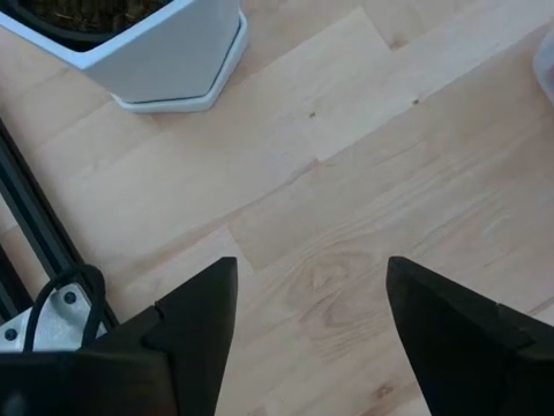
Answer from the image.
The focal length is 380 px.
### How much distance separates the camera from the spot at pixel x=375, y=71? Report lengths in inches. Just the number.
12.0

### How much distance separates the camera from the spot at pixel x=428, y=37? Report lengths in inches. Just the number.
12.0

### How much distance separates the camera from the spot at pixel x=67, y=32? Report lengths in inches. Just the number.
7.3

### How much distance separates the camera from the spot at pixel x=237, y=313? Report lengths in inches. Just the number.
12.0

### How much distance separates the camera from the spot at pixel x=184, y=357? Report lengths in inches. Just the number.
2.5

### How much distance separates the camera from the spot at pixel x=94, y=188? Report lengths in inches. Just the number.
12.5

